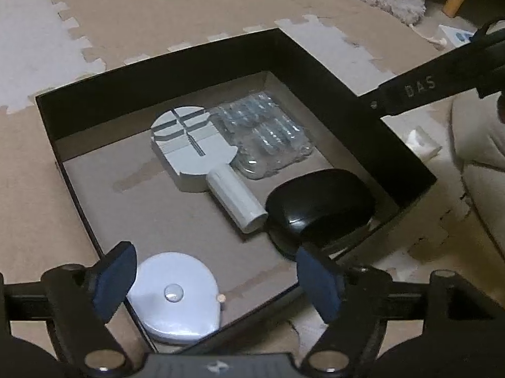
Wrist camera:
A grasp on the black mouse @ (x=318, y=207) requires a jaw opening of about 1.9 in.
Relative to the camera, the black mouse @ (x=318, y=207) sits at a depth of 9.4 in.
